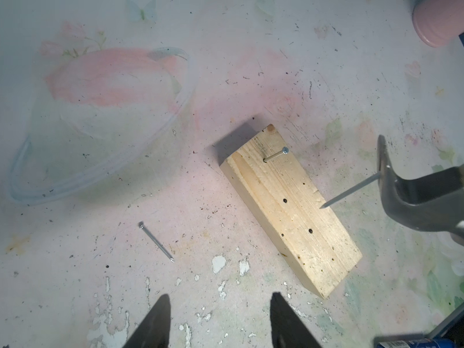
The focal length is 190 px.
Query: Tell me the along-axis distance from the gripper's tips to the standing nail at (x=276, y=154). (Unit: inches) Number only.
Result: 6.6
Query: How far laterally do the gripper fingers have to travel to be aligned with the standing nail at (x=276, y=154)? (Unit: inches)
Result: right 2.7
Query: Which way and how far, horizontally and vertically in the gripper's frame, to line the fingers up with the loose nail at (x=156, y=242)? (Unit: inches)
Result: left 3.1, down 3.1
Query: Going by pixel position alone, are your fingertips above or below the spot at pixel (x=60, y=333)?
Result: above
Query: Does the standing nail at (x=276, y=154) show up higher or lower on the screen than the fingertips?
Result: higher
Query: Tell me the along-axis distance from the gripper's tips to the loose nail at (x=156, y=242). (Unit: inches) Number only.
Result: 4.9
